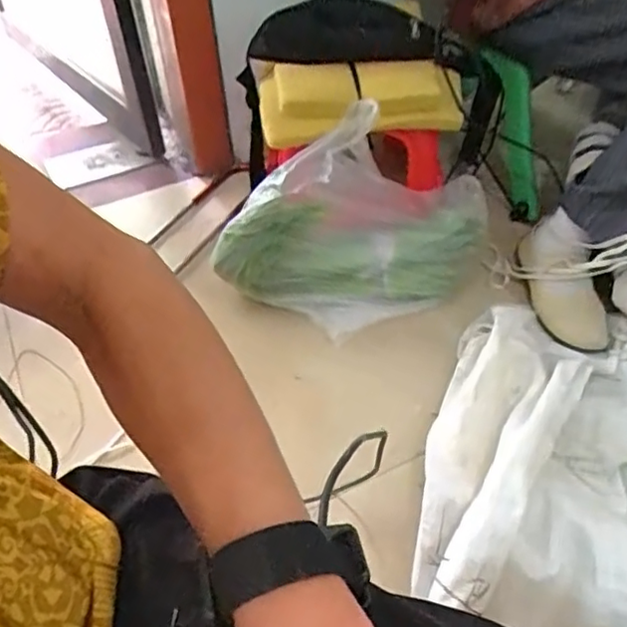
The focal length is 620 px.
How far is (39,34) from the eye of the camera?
1577 millimetres

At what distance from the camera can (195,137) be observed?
4.013ft

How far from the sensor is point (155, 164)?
130.4cm

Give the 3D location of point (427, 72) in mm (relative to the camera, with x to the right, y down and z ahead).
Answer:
(169, -358, 916)

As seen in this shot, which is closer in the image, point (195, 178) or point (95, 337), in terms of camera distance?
point (95, 337)

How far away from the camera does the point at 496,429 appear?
716mm

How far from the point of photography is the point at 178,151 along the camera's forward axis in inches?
50.37

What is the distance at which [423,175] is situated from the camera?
1.075 metres

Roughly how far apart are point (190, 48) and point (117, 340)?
0.953 m

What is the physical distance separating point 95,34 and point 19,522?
1.157 meters

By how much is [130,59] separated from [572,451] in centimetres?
100.0

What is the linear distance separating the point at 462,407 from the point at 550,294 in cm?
31.2

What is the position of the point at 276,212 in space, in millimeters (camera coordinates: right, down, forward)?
(-55, -149, 909)

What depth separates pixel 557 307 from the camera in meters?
0.901

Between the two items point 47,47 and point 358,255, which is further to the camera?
point 47,47

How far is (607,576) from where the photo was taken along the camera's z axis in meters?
0.609

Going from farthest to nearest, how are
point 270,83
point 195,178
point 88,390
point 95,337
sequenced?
point 195,178 > point 270,83 > point 88,390 > point 95,337

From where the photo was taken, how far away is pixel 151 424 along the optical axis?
266 mm

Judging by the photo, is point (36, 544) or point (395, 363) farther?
point (395, 363)

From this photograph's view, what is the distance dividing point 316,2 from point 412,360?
587mm

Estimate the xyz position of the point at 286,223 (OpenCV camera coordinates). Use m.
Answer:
(-0.040, -0.131, 0.899)

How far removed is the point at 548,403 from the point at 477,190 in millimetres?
384

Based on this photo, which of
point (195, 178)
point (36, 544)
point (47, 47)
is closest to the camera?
point (36, 544)
